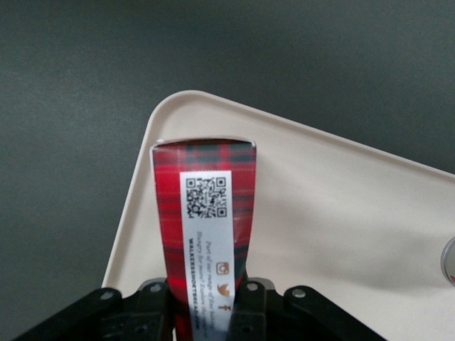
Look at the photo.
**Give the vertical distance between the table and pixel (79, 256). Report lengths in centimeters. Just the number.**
0.0

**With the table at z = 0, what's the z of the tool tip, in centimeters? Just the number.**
6.8

